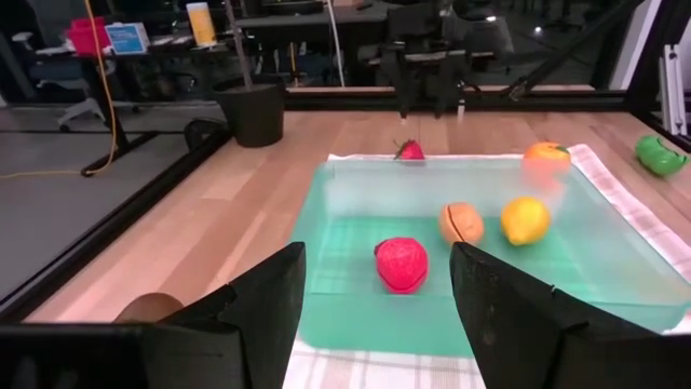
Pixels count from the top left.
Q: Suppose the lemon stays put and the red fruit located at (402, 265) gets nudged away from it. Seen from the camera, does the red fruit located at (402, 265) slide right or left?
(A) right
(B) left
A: (B)
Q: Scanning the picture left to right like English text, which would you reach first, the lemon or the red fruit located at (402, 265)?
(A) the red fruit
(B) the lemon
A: (A)
